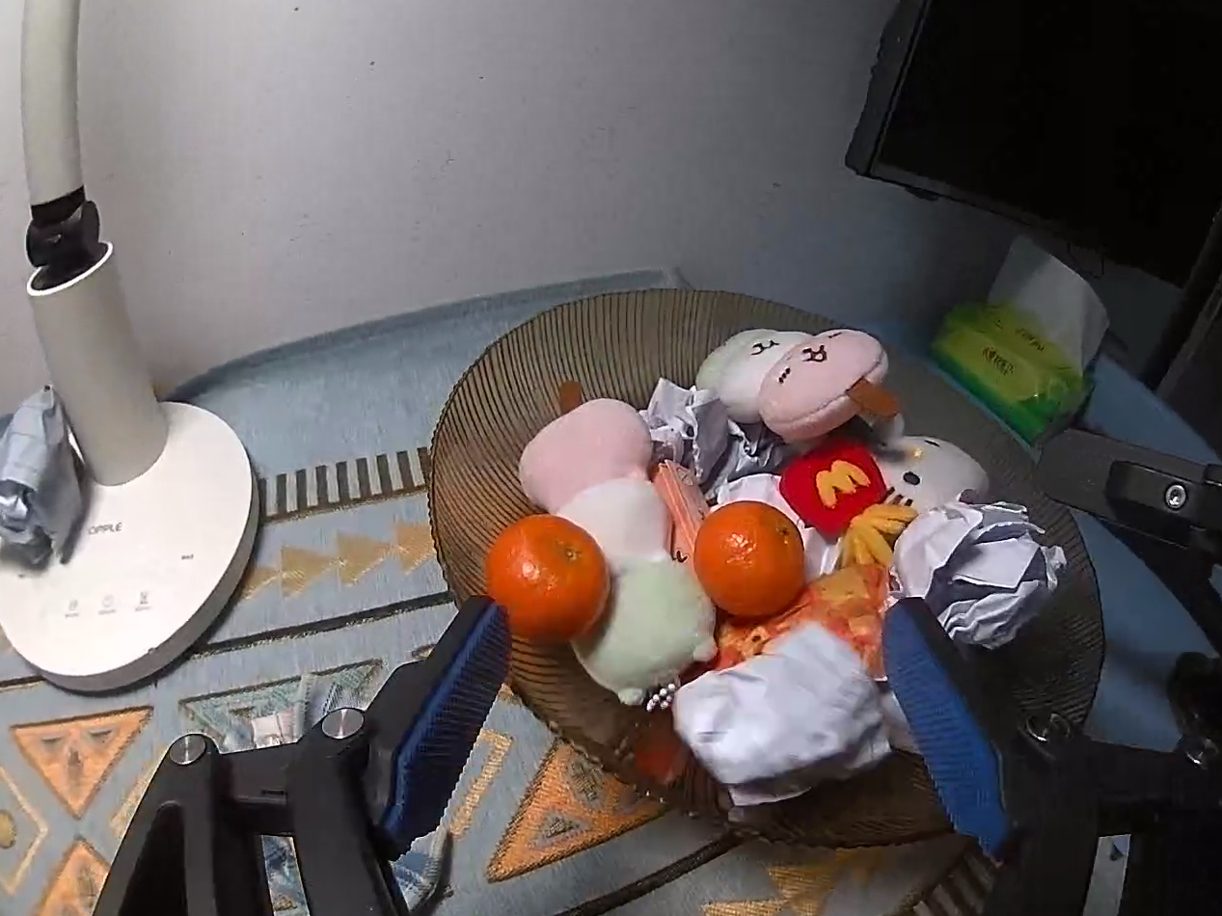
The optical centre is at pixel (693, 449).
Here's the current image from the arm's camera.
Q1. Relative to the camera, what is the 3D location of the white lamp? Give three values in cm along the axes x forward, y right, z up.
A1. 19.8, -22.3, -1.1

